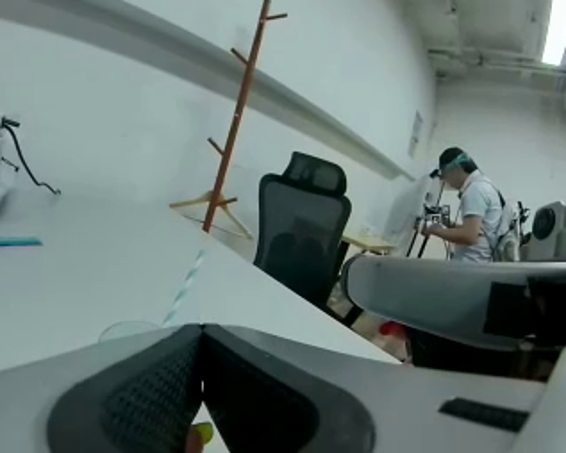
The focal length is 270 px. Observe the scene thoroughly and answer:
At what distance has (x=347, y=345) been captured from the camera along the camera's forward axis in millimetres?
543

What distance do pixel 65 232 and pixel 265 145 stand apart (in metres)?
1.266

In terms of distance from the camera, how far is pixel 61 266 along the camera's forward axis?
0.375 m

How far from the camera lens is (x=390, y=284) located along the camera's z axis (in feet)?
0.380

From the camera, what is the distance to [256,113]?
143.2 cm

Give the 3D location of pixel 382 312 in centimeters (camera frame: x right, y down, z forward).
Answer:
(4.4, 3.7, 11.9)

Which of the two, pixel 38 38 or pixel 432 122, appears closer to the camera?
pixel 38 38

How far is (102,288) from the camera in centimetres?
38.4

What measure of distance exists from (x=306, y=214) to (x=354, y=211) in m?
1.597

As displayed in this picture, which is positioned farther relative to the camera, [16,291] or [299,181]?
[299,181]

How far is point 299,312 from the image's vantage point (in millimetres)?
600

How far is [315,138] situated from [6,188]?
185.1cm

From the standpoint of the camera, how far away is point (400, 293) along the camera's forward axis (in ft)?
0.372

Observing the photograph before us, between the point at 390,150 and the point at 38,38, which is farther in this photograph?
the point at 390,150

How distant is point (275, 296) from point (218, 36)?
101.8 centimetres

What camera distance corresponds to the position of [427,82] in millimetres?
3254

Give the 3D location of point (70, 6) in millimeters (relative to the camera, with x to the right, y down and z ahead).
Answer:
(-691, -784, 556)

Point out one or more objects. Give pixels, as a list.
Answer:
- straw (186, 286)
